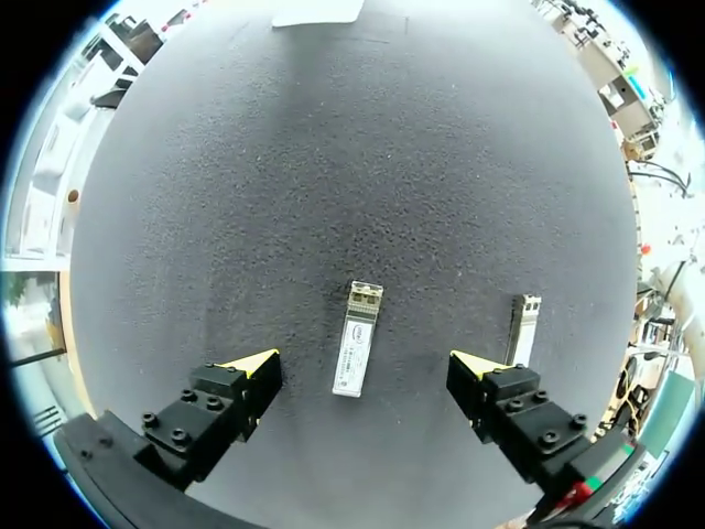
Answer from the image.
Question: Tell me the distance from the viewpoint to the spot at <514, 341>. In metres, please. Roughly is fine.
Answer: 0.11 meters

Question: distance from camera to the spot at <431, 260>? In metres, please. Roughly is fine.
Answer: 0.11 meters

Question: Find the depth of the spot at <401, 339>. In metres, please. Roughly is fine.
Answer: 0.11 meters

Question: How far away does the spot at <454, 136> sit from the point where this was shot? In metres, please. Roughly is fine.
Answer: 0.11 meters

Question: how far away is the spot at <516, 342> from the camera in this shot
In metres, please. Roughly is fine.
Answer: 0.11 meters

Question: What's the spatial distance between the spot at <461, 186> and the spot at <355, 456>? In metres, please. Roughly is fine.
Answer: 0.17 meters

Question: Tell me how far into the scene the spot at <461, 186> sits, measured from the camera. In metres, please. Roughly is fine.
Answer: 0.11 meters

